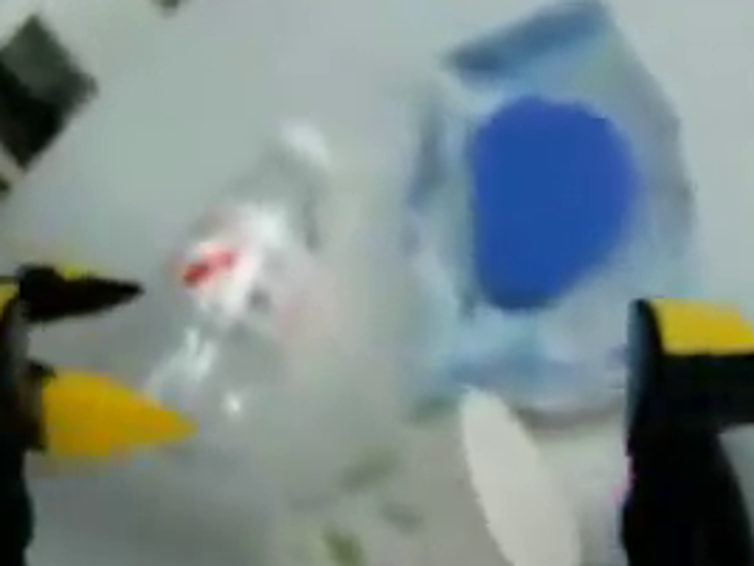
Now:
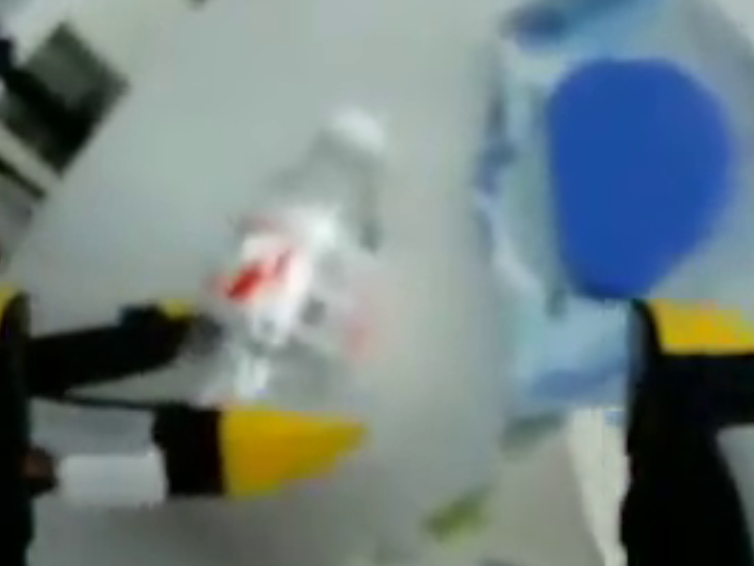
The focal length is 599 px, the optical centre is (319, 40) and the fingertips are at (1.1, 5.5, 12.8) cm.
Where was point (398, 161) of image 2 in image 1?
[341, 174]
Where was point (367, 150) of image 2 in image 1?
[314, 163]
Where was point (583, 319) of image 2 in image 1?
[491, 323]
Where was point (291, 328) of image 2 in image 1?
[237, 313]
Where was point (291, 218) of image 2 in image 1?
[241, 219]
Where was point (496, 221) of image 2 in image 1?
[423, 233]
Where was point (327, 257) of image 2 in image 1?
[273, 255]
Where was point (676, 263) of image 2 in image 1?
[574, 283]
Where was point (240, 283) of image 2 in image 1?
[192, 272]
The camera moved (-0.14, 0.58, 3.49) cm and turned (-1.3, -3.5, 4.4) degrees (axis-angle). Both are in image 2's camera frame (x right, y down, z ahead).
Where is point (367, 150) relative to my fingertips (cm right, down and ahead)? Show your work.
Match in image 1: (314, 163)
Lens distortion: small
With the camera's turn undone = (314, 163) rotated by (1.3, 3.5, -4.4) degrees = (359, 148)
Shift in x = 359 − 367 = -8 px, too small to triangulate
Estimated depth ≈ 29.0 cm
Right of the camera = (x − centre x) × depth / focal length = (367 − 319) × 29.0 / 599 = 2.3 cm
Down from the camera = (y − centre y) × depth / focal length = (150 − 40) × 29.0 / 599 = 5.3 cm
From the fingertips = (right, down, depth) − fingertips = (2.3, 5.3, 29.0) − (1.1, 5.5, 12.8) = (1.2, -0.2, 16.2) cm
Between the fingers? no
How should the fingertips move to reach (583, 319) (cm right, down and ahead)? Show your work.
Match in image 1: (491, 323)
Lens distortion: too large to triangulate
Estimated depth ≈ 17.6 cm
Right of the camera ≈ 9.1 cm
Down from the camera ≈ 9.6 cm
From the fingertips = (right, down, depth) − fingertips = (9.1, 9.6, 17.6) − (1.1, 5.5, 12.8) = (8.0, 4.1, 4.8) cm
Between the fingers? no
